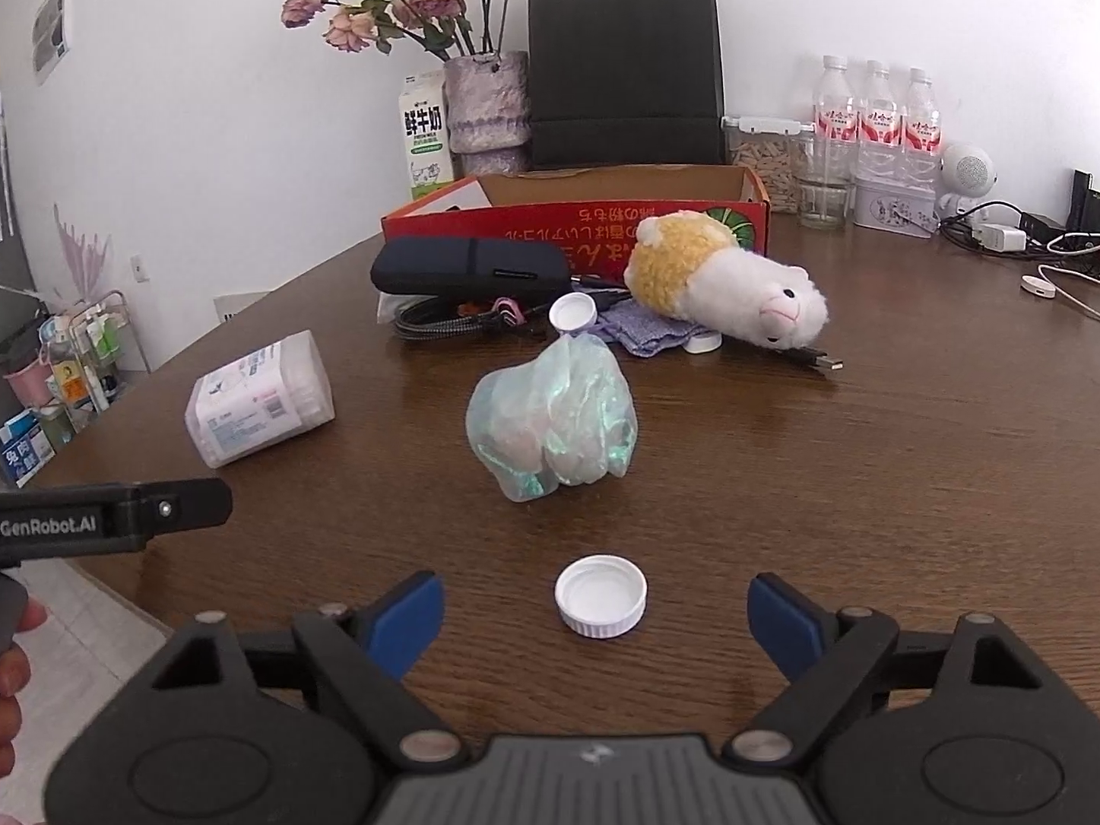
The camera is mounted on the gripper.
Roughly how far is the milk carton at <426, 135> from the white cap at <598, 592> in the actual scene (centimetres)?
80.6 centimeters
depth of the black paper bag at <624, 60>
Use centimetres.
60.3 centimeters
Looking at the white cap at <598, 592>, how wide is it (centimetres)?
3.0 centimeters
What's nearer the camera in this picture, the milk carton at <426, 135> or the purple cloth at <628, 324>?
the purple cloth
